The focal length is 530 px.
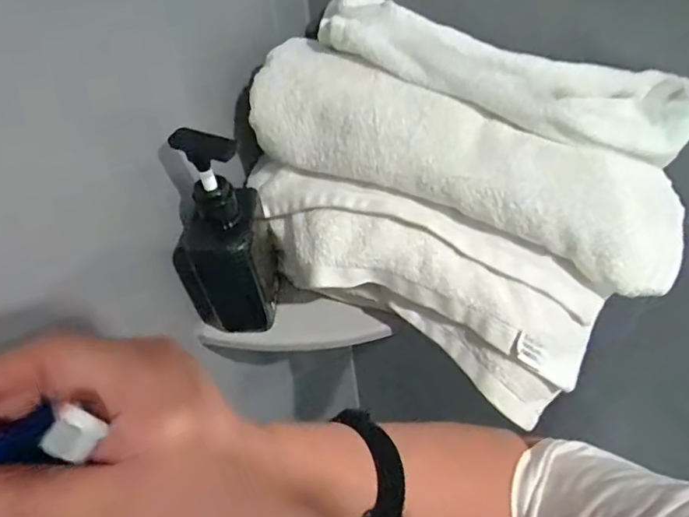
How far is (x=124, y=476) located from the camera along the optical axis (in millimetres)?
198

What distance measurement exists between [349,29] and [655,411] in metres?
0.429

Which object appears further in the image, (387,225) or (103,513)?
(387,225)

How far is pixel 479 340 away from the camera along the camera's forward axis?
39.4 cm

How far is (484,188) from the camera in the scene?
1.234ft

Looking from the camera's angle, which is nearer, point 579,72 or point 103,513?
point 103,513

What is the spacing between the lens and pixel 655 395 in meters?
0.478

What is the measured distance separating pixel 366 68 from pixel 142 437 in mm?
307

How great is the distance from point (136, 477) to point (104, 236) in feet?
0.685

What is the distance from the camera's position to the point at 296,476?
0.249m

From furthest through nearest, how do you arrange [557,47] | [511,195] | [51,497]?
[557,47] → [511,195] → [51,497]

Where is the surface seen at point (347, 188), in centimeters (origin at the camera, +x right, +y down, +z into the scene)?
(0.2, -5.4, 41.0)

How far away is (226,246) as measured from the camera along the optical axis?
1.321 ft

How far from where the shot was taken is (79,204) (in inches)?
14.08

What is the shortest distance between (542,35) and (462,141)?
245 millimetres

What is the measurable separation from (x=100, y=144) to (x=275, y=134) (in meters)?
0.125

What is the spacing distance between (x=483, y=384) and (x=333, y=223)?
0.543ft

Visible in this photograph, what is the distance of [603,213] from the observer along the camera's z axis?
36.9 centimetres

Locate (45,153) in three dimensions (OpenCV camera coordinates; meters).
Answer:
(-0.198, -0.069, 0.351)

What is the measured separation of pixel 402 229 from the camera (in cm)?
39.2

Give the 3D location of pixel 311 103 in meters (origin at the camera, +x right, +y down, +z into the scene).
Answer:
(-0.025, -0.117, 0.399)

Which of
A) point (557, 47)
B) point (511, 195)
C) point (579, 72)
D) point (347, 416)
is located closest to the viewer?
point (347, 416)

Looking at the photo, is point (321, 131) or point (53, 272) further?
point (321, 131)
